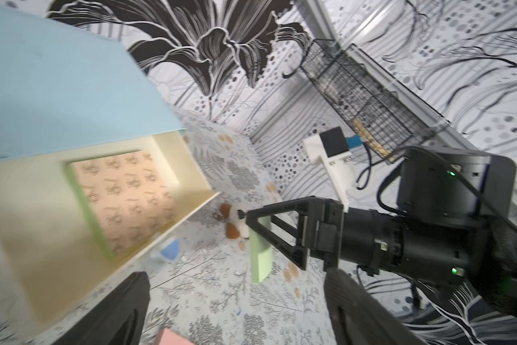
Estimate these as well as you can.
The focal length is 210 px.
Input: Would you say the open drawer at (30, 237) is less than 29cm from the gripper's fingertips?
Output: yes
